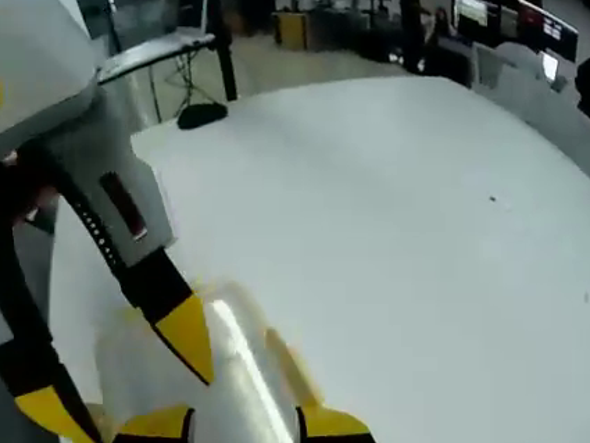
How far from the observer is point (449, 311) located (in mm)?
241

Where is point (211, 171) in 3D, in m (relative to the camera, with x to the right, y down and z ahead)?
(-0.114, -0.072, 0.399)

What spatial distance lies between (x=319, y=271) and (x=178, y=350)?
0.183 metres

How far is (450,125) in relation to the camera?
553 mm

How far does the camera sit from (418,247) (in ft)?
0.976

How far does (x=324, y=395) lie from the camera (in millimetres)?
190

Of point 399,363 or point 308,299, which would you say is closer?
point 399,363

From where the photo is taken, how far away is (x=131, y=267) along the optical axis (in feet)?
0.308

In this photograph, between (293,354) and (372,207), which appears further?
(372,207)

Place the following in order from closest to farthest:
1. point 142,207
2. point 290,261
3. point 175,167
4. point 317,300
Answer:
point 142,207 < point 317,300 < point 290,261 < point 175,167

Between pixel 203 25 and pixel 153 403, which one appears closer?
pixel 153 403

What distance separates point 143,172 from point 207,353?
0.263 feet

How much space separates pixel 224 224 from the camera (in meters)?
0.320

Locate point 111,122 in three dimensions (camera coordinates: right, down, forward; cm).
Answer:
(-6.0, -3.7, 8.2)

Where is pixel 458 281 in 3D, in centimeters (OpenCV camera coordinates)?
(17.2, 5.3, 26.6)

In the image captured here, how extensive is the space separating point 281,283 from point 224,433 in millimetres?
140

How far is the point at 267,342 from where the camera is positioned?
221mm

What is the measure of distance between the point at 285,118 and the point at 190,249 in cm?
33.3

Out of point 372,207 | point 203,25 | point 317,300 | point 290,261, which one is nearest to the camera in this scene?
point 317,300

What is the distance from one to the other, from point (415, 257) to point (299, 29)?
491.0 cm

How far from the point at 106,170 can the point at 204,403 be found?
0.182m

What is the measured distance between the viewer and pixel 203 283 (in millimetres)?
261

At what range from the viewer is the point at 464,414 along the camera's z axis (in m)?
0.171
